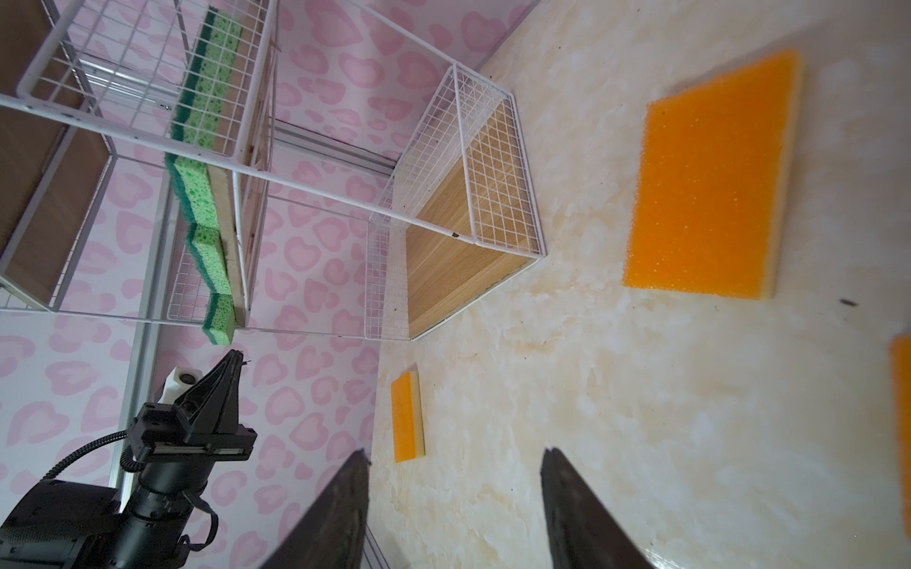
### If the arm swaps the places of the orange sponge at [719, 131] and the green sponge at [219, 315], which way does the green sponge at [219, 315] travel in the image, right or left?
Right.

### To push the orange sponge at [719, 131] toward the green sponge at [219, 315], should I put my hand on the left or right side of the orange sponge at [719, 131], as seen from the camera?
Right.

### If they were exactly equal in size, which would fill less of the frame: the orange sponge at [719, 131] or the green sponge at [219, 315]?
The green sponge.

### If the photo were a map with north at the top, would the green sponge at [219, 315] be north of the orange sponge at [719, 131]?
No.

### In a depth image where larger numbers mean farther from the camera, which would have the smaller value, the orange sponge at [719, 131] or the green sponge at [219, 315]?
The orange sponge.

